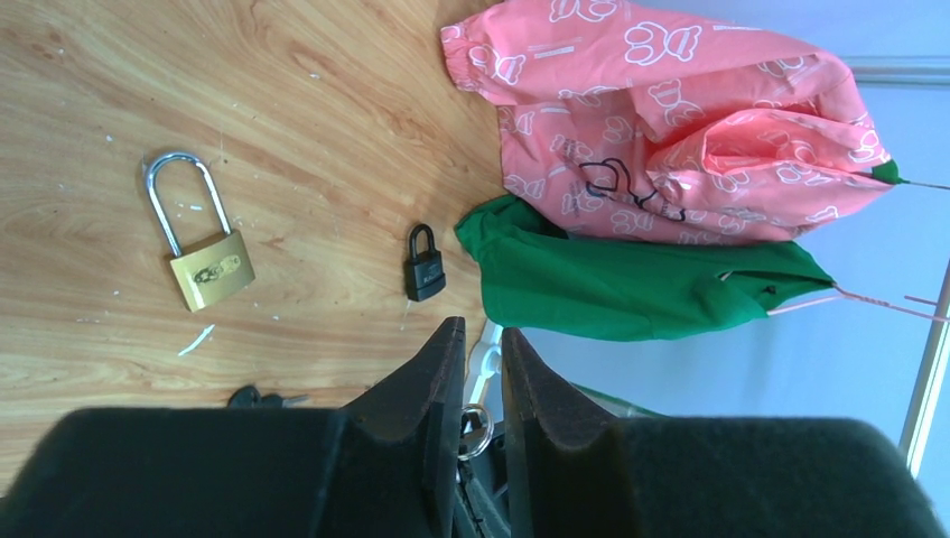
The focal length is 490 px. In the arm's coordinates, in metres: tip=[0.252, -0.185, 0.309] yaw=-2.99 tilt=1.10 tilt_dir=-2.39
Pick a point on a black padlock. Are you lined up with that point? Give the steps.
Black padlock: at (424, 263)
Where the gripper would land, going straight down: (74, 210)
Offset right in the image ≈ 0.313 m
Offset up in the image ≈ -0.118 m
Image right, in the arm's axes = (cos(yaw), sin(yaw)) = (cos(-2.99), sin(-2.99)) = (-0.989, -0.151)
Image up, in the arm's axes = (-sin(yaw), cos(yaw)) = (0.151, -0.989)
Move = offset right * image right + offset up * image up = 0.313 * (-0.989, -0.151) + (-0.118) * (0.151, -0.989) = (-0.327, 0.069) m
Target = tip + move = (0.252, -0.185) + (-0.327, 0.069) = (-0.075, -0.116) m
Distance to move = sqrt((-0.327)^2 + 0.069^2) = 0.334 m
Lined up (within 0.02 m)? 0.334 >= 0.02, so no
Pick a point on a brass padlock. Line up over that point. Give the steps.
Brass padlock: at (212, 269)
Where the gripper would land, going straight down: (74, 210)
Offset right in the image ≈ 0.071 m
Offset up in the image ≈ -0.056 m
Image right, in the arm's axes = (cos(yaw), sin(yaw)) = (cos(-2.99), sin(-2.99)) = (-0.989, -0.151)
Image up, in the arm's axes = (-sin(yaw), cos(yaw)) = (0.151, -0.989)
Move = offset right * image right + offset up * image up = 0.071 * (-0.989, -0.151) + (-0.056) * (0.151, -0.989) = (-0.079, 0.045) m
Target = tip + move = (0.252, -0.185) + (-0.079, 0.045) = (0.173, -0.140) m
Distance to move = sqrt((-0.079)^2 + 0.045^2) = 0.091 m
Lined up to begin with (within 0.02 m)? 0.091 >= 0.02, so no
